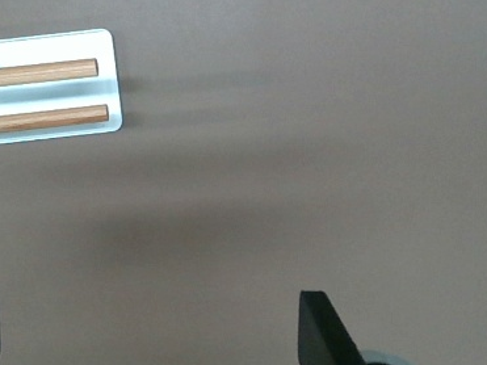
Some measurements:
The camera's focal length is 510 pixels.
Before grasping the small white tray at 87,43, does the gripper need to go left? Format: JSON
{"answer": true}
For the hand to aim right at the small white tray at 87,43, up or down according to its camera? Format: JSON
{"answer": "up"}
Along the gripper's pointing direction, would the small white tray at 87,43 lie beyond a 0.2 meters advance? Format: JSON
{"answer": true}
